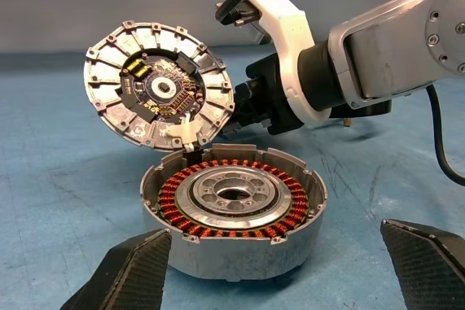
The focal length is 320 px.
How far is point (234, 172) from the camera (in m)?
0.187
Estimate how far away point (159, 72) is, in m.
0.203
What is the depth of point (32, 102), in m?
0.315
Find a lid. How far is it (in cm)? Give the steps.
Pixel: (158, 87)
Endpoints: (106, 37), (211, 138)
Size in pixels = √((211 - 106)² + (138 - 37)²) = 146 px
Real size ≈ 8.5 cm
Distance = focal length × real size / size in pixels = 320 × 8.5 / 146 = 18.6 cm
